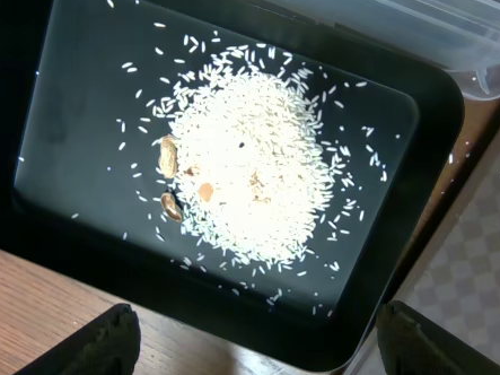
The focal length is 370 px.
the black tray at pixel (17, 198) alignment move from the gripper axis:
left by 17.4 cm, then down by 4.9 cm
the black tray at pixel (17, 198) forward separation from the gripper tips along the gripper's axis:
16.8 cm
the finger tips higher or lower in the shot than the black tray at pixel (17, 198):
lower
